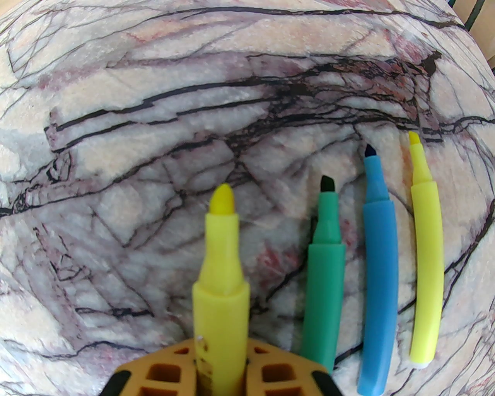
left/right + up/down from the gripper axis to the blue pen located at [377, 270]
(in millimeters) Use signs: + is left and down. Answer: [-59, -20]
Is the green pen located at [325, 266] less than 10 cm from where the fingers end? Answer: Yes
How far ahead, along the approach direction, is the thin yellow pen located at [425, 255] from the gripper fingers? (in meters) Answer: 0.010
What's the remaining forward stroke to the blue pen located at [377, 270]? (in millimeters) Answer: 7
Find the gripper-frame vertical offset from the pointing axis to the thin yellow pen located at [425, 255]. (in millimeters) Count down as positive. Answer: -21
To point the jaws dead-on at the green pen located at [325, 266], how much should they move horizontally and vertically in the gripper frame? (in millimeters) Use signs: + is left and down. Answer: [-35, -24]
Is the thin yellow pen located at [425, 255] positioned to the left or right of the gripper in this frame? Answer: right
